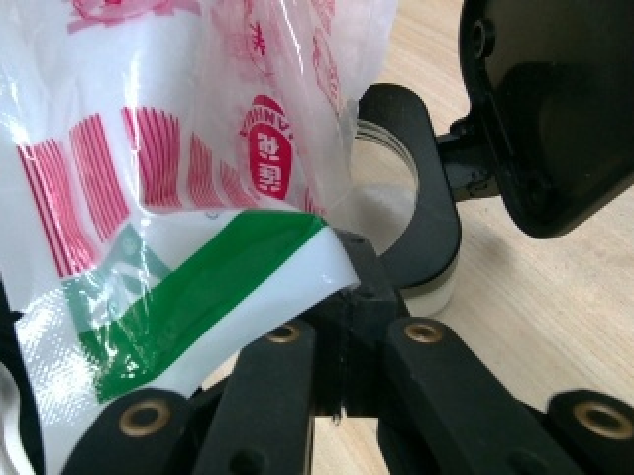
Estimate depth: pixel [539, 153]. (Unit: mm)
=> 105 millimeters
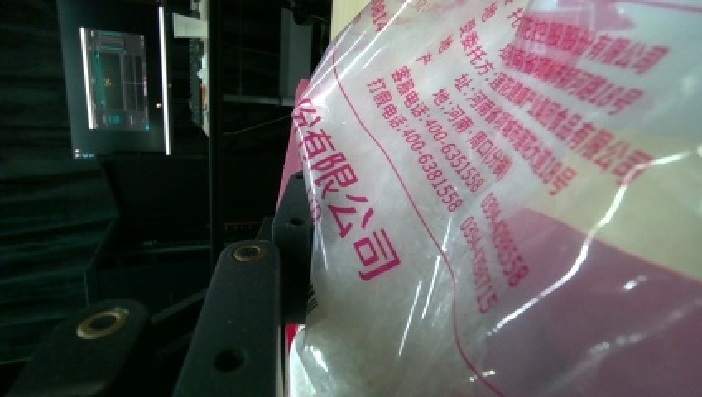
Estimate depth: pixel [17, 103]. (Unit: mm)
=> 1503 millimeters
